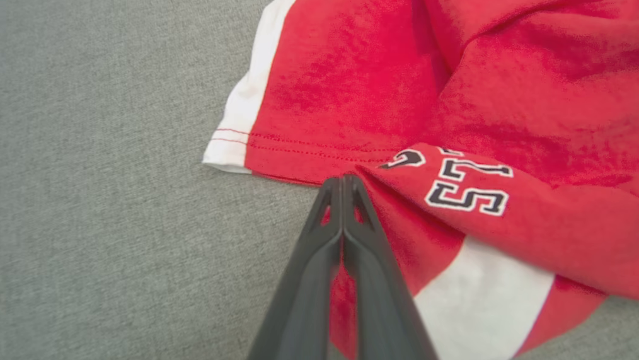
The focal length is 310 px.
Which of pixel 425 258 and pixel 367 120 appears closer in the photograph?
pixel 425 258

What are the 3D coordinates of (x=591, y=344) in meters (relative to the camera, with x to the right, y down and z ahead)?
(0.117, 0.071, 0.125)

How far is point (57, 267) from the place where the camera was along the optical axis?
0.463ft

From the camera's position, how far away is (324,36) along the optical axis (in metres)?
0.148

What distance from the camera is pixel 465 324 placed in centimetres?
10.8

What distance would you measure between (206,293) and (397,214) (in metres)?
0.088

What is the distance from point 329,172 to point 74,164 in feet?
0.430

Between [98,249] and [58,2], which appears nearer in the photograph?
[98,249]

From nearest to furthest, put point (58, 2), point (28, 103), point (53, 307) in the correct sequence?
1. point (53, 307)
2. point (28, 103)
3. point (58, 2)

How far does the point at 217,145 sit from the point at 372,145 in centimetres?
7.4

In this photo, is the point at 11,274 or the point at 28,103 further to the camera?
the point at 28,103

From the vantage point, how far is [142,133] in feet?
0.525

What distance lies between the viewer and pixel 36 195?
6.03 inches

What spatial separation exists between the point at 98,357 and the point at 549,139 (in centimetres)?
20.5

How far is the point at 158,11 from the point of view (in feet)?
0.626

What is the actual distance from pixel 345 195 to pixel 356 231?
0.017 meters

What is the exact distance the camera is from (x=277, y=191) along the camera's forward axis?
146mm

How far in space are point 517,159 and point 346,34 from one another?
9.7 cm

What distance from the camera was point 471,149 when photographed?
0.409ft

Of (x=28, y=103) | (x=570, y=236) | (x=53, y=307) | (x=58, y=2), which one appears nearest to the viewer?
(x=570, y=236)

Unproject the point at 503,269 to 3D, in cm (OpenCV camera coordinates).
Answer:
(6.7, 3.3, 11.0)

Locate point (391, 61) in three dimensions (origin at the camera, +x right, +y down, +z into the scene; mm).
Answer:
(37, -60, 153)

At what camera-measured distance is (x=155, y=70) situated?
0.570ft
